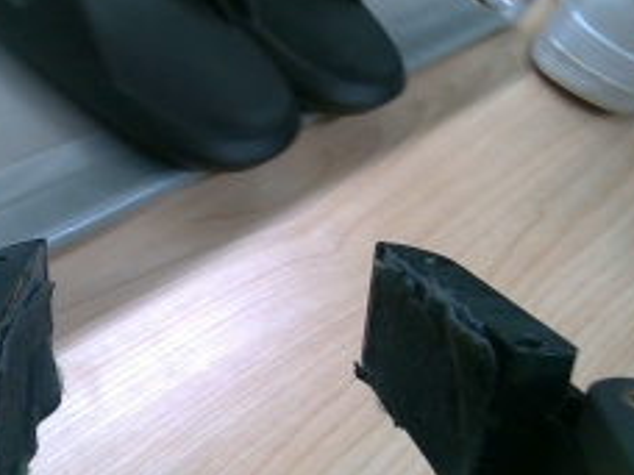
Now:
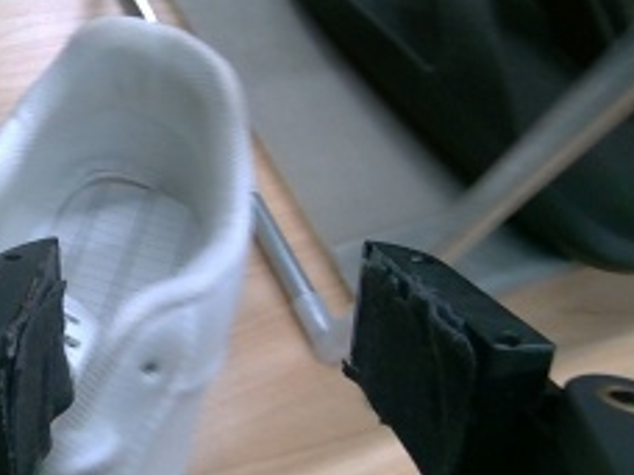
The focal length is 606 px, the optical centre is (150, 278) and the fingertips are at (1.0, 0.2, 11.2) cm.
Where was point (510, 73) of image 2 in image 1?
out of view
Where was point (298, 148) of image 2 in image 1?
out of view
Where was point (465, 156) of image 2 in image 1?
[73, 85]
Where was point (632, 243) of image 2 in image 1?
[238, 141]
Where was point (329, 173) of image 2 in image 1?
out of view
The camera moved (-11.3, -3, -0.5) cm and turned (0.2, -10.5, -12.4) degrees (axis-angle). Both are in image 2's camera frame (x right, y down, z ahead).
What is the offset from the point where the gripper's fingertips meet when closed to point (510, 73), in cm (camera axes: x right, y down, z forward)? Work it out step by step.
In image 1: out of view, so can't triangulate
Depth by eye ≈ 29.3 cm
Right of the camera ≈ 17.6 cm
Down from the camera ≈ -10.0 cm
From the fingertips = (right, down, depth) - fingertips = (17.6, -10.0, 29.3) - (1.0, 0.2, 11.2) = (16.6, -10.2, 18.1) cm
Between the fingers? no
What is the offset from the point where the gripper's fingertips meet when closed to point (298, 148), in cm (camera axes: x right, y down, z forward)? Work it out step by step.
In image 1: out of view, so can't triangulate
Depth by eye ≈ 28.8 cm
Right of the camera = (x - centre x) · depth / focal length = (298 - 150) · 28.8 / 606 = 7.0 cm
Down from the camera = (y - centre y) · depth / focal length = (148 - 278) · 28.8 / 606 = -6.2 cm
From the fingertips = (right, down, depth) - fingertips = (7.0, -6.2, 28.8) - (1.0, 0.2, 11.2) = (6.0, -6.4, 17.6) cm
Between the fingers? no
